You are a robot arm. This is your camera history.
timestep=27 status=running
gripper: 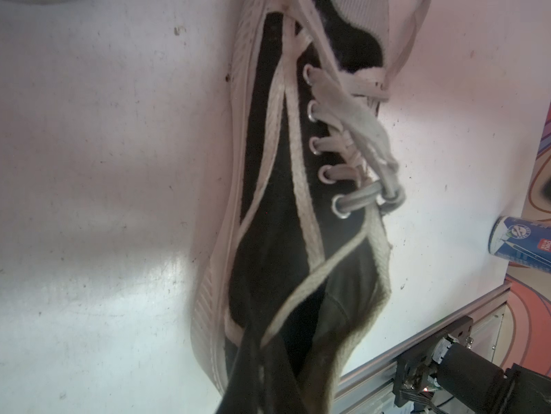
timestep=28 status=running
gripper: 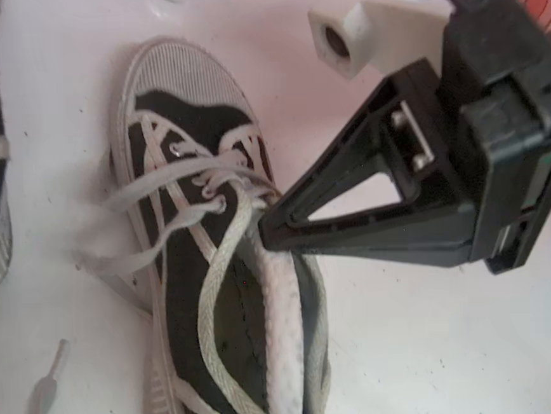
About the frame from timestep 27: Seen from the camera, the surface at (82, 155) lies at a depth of 0.095m.
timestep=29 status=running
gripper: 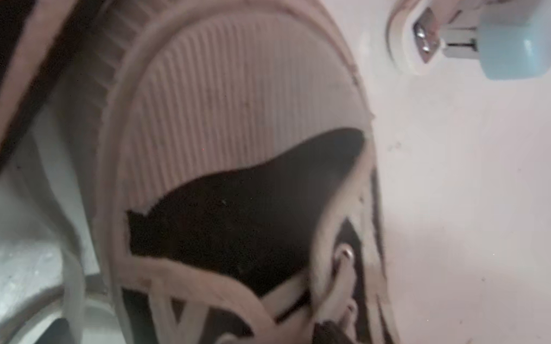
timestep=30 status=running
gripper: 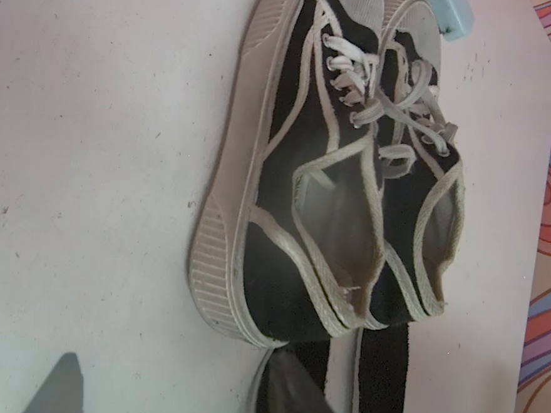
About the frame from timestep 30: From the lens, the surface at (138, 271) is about 0.226m away.
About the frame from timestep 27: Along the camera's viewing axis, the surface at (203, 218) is 0.133m out.
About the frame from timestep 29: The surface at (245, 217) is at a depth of 0.091m.
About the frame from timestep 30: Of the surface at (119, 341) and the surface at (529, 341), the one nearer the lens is the surface at (119, 341).
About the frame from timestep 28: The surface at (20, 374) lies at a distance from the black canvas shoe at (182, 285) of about 0.089m.
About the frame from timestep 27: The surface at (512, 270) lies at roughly 0.518m from the camera.
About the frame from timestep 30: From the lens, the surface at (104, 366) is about 0.218m away.
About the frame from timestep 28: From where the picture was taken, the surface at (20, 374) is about 0.178m away.
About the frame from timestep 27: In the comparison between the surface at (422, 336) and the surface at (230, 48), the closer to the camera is the surface at (230, 48).
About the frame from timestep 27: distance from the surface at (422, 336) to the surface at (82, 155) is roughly 0.415m
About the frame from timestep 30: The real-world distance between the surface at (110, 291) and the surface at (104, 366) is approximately 0.036m.
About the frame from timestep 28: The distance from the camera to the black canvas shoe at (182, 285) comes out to 0.177m.
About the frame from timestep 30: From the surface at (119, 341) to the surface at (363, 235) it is 0.142m.
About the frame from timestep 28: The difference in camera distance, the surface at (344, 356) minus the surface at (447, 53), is 0.123m.
